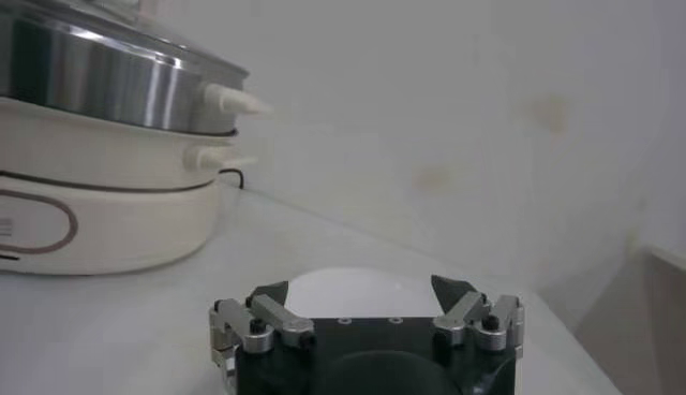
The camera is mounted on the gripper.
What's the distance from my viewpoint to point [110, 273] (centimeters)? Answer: 34.1 centimeters.
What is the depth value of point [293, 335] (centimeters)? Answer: 14.7 centimeters.
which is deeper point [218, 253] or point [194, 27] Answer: Point [194, 27].
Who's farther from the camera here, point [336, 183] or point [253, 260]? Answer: Point [336, 183].
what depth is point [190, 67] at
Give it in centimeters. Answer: 31.5 centimeters.
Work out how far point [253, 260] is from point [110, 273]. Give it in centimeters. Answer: 15.7 centimeters.
